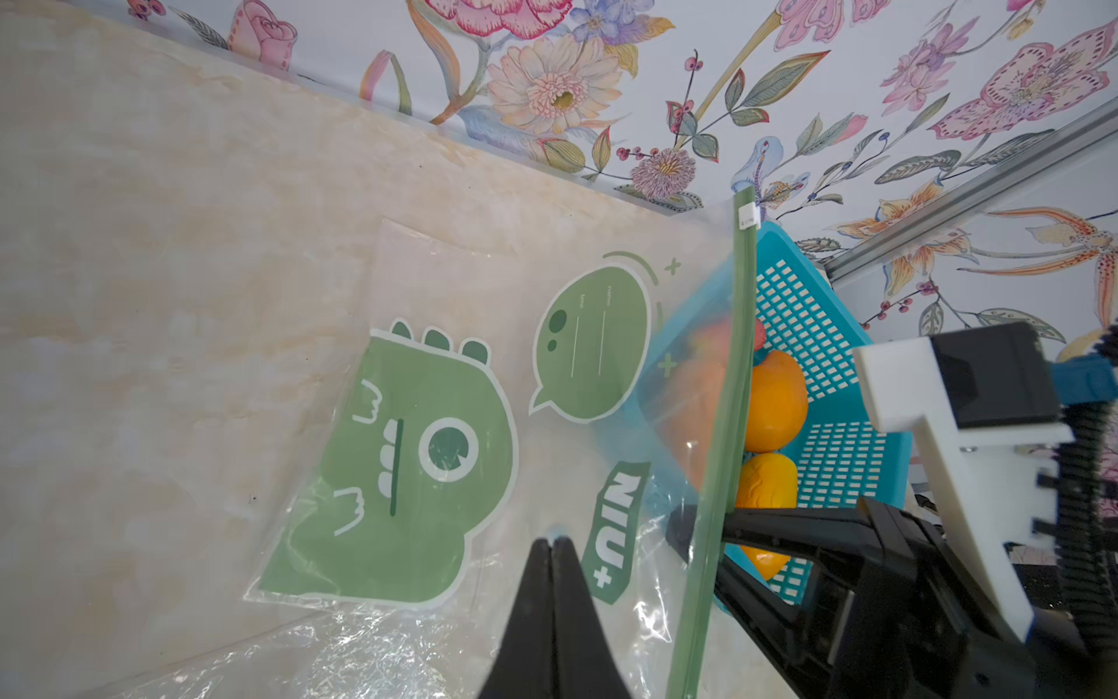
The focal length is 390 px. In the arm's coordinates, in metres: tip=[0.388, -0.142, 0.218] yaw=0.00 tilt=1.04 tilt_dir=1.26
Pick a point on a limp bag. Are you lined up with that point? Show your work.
Limp bag: at (491, 476)
Where the gripper would land if it went straight down: (408, 563)
Gap right in the picture ≈ 0.051 m
Gap up in the picture ≈ 0.055 m
Picture right, in the arm's axes = (cos(yaw), sin(yaw)) = (cos(0.00), sin(0.00)) = (1.000, 0.000)
Picture up, in the arm's axes = (-sin(yaw), cos(yaw)) = (0.000, 1.000)
Move = gap right × picture right + gap up × picture up = 0.051 × (1.000, 0.000) + 0.055 × (0.000, 1.000) = (0.051, 0.055) m
Target = tip + move = (0.388, -0.142) + (0.051, 0.055) = (0.439, -0.087) m
Distance to move = √(0.051² + 0.055²) = 0.075 m
Lined up (within 0.02 m)? 0.075 ≥ 0.02, so no
